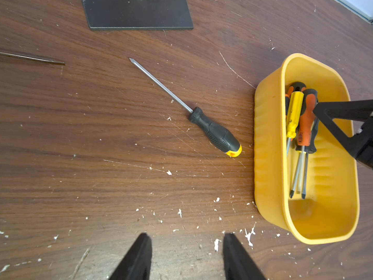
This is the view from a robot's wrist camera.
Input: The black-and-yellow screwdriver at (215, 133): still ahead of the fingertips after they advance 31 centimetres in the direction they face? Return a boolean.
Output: false
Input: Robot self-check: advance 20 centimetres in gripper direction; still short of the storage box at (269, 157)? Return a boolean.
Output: false
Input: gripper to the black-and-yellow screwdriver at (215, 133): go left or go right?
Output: right
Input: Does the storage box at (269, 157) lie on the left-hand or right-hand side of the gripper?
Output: right
